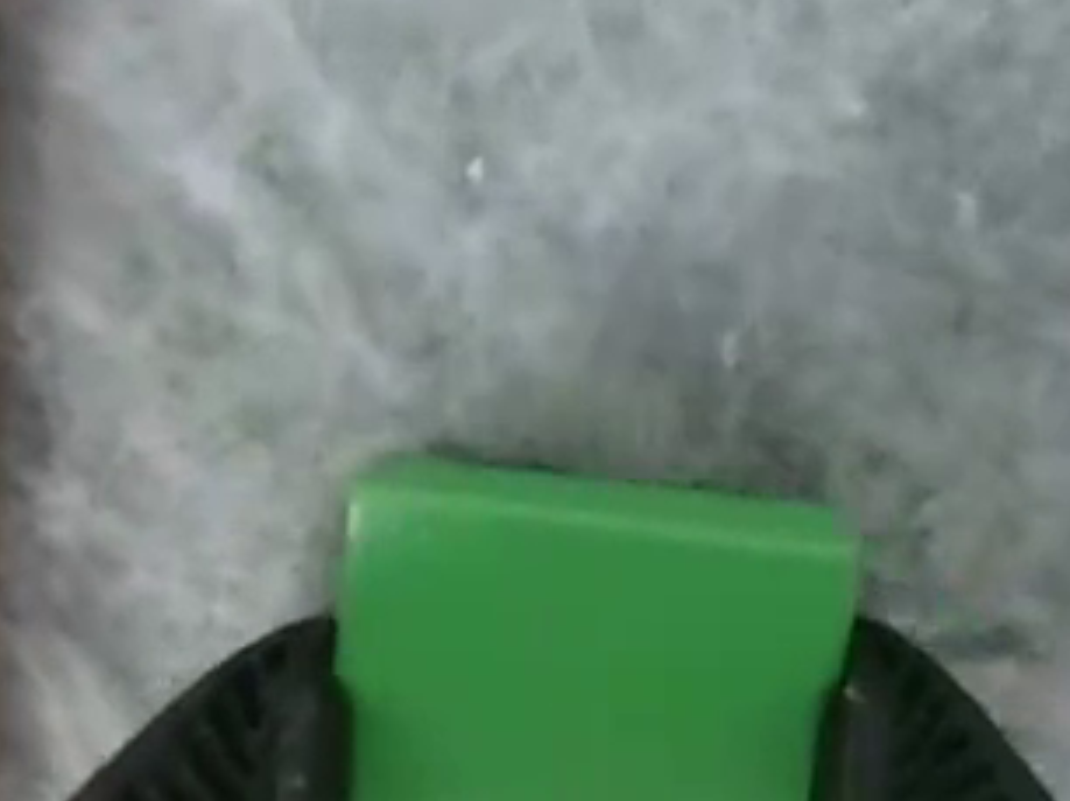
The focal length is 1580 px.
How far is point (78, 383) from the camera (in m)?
0.11
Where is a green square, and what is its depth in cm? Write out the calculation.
Location: (589, 669)
Edges: (350, 693), (811, 747)
Span in the image = sqrt((811 - 350)^2 + (747 - 693)^2) = 464 px
True span ≈ 3.1 cm
Depth = focal length * true span / span in the image = 1580 * 3.1 / 464 = 10.6 cm
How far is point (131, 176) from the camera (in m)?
0.11
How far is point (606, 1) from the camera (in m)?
0.10
